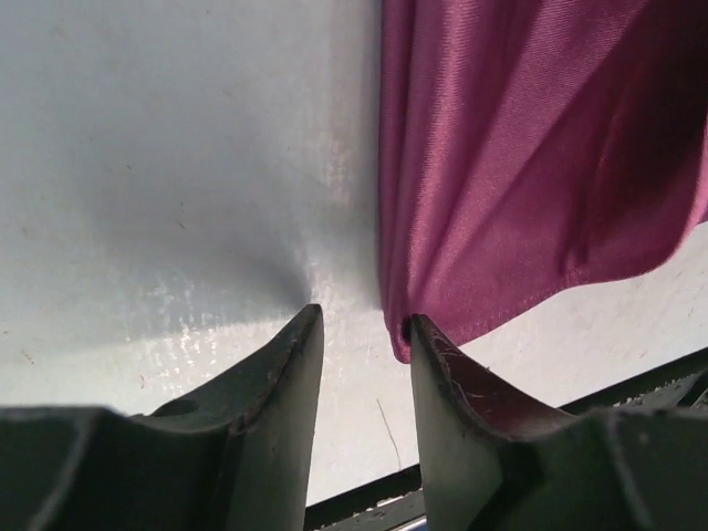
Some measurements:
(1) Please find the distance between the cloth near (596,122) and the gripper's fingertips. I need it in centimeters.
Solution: 10.1 cm
